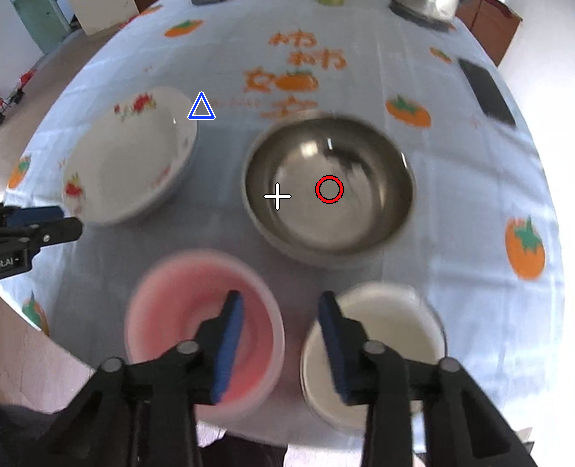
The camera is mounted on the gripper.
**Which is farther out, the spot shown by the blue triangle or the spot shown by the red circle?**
spot shown by the blue triangle

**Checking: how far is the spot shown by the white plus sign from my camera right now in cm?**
21.3

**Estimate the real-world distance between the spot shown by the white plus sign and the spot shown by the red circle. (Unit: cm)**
4.5

